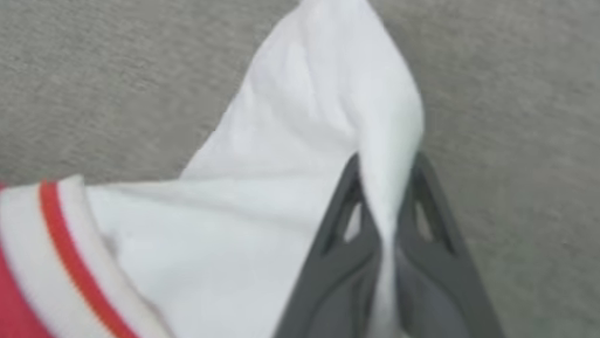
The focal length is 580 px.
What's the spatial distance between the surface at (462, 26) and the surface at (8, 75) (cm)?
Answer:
Just about 15.1 cm.
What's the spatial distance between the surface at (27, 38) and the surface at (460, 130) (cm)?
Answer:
Just about 15.0 cm.
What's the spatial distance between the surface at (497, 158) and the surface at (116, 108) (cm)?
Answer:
Just about 11.9 cm.
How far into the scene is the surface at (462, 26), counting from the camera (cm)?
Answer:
About 16.8 cm from the camera.
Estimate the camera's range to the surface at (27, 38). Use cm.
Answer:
Approximately 20.6 cm.
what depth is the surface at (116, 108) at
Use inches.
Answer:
I'd estimate 7.4 in.
